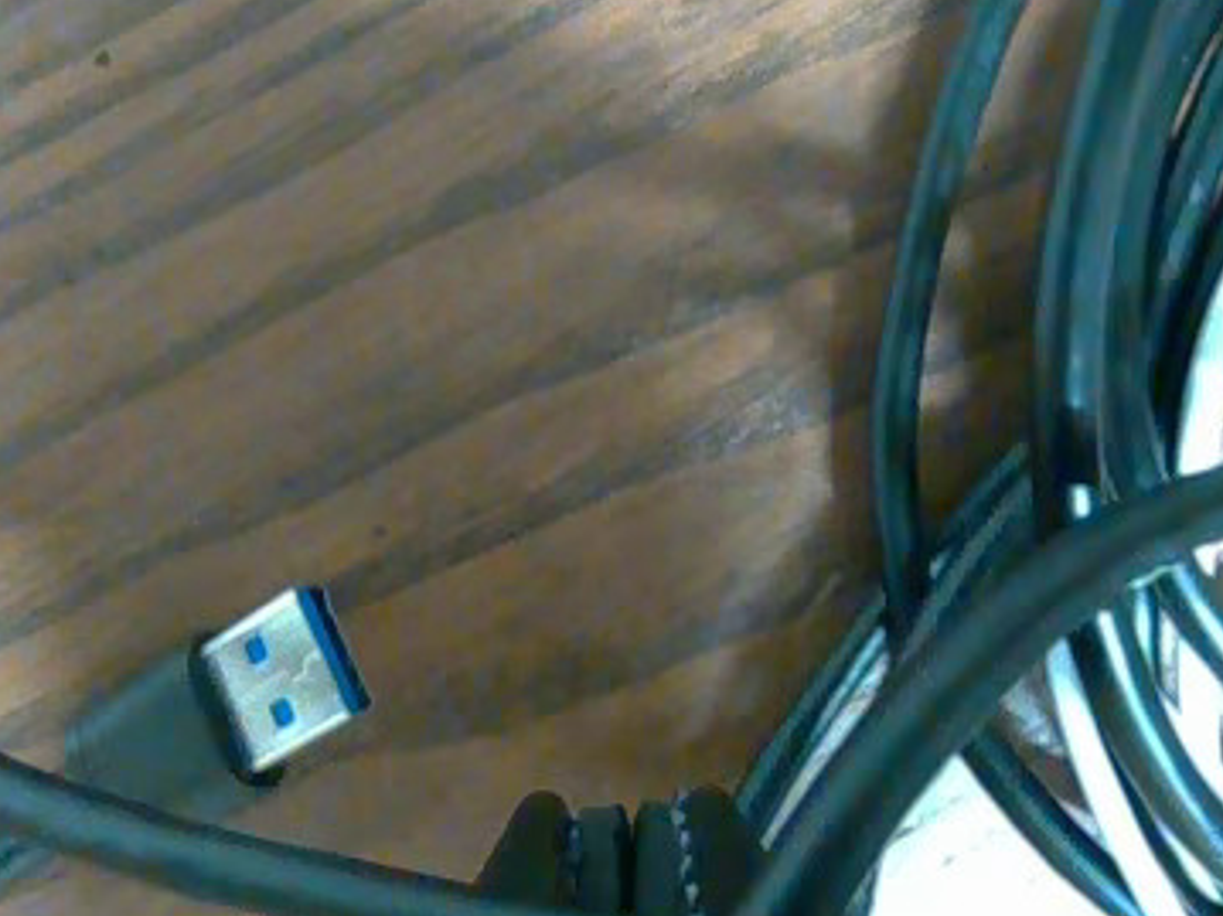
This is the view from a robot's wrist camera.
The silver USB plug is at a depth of 11cm.
